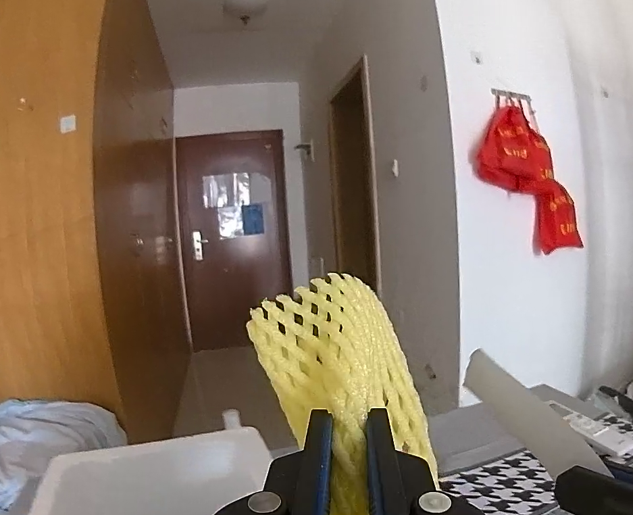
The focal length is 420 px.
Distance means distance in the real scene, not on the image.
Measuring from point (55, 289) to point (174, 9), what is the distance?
6.440 ft

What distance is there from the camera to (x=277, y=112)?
3900 mm

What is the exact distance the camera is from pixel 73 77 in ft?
3.996

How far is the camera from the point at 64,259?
1255 millimetres

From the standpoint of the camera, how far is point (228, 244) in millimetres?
3848

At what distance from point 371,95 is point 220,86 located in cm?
218.5

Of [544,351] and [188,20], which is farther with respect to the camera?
[188,20]

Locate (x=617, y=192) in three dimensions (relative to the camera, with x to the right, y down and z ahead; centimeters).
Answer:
(145.9, -37.6, 164.6)

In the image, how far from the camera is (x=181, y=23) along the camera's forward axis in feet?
7.989

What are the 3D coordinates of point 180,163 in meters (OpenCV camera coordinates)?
(-1.276, -0.901, 3.715)

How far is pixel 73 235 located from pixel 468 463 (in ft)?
4.433

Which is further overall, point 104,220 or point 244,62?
point 244,62

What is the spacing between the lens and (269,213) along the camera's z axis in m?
3.929

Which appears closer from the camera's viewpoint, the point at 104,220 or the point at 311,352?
the point at 311,352

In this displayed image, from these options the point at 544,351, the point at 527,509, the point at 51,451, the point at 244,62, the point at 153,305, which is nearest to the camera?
the point at 527,509

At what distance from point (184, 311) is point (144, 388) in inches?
79.02

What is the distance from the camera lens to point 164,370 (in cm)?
229.1

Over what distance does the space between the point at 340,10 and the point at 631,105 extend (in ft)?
6.320

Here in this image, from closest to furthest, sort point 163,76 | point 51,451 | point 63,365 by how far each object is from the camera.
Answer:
1. point 51,451
2. point 63,365
3. point 163,76

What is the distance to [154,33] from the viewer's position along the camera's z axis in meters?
2.371

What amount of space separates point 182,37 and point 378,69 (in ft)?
5.165

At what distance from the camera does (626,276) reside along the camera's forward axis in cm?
169.2

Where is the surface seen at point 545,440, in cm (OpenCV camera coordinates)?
(9.3, 7.2, 13.8)
